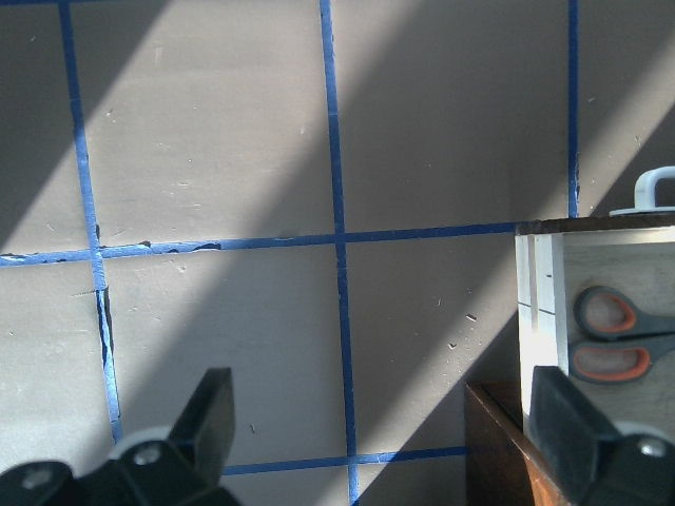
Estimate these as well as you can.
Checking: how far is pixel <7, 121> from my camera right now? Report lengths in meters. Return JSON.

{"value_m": 0.456}

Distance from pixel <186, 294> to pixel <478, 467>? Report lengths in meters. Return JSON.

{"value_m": 0.336}

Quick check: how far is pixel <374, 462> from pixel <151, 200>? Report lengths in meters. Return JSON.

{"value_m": 0.351}

